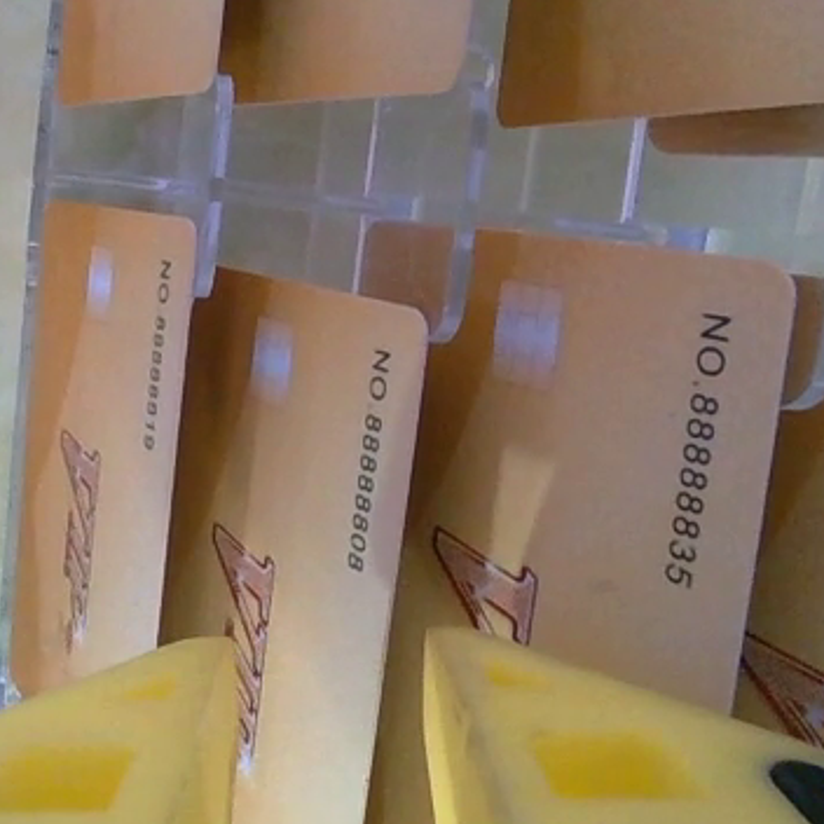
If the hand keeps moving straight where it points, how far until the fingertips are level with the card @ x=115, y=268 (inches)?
2.1 inches
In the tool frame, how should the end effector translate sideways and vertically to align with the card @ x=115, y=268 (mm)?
left 30 millimetres; up 24 millimetres
